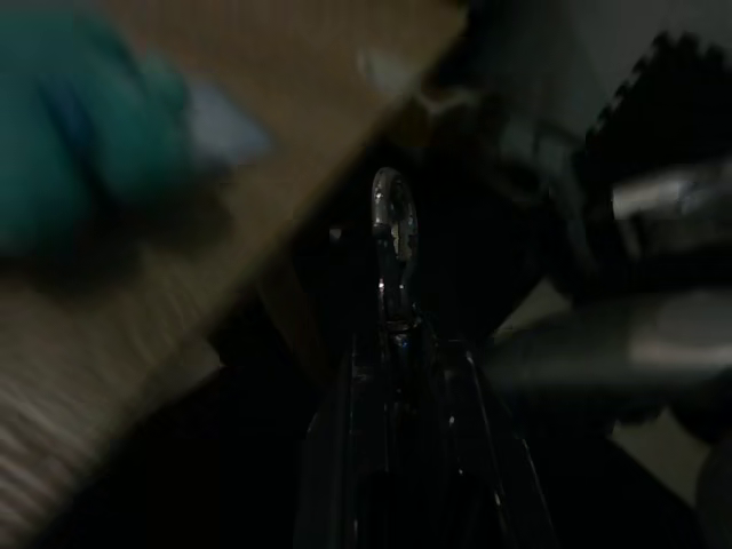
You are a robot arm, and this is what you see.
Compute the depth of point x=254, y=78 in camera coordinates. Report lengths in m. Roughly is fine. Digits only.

0.24

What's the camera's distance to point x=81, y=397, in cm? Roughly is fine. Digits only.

13

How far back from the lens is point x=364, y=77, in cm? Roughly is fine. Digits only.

27

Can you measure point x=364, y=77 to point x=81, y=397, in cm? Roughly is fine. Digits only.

22

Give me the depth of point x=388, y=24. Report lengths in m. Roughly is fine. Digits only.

0.31

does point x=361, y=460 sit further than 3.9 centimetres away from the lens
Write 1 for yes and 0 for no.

1

